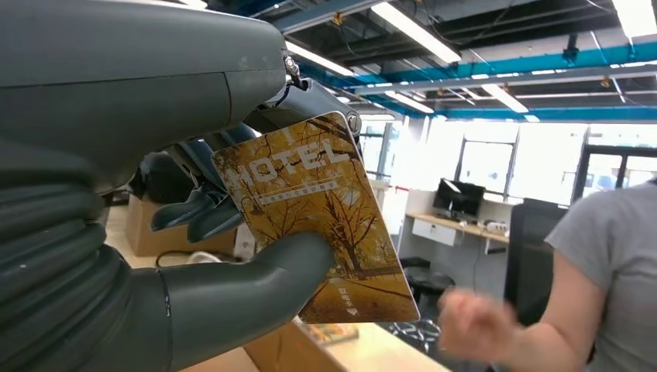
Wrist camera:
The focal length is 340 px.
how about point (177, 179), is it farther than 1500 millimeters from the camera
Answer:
No
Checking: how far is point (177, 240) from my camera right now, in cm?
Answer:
70.1 centimeters
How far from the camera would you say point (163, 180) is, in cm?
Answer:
68.7 centimeters
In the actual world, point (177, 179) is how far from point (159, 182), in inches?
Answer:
1.5 inches
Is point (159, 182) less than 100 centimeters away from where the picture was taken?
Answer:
Yes
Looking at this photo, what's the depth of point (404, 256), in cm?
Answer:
285.3 centimeters
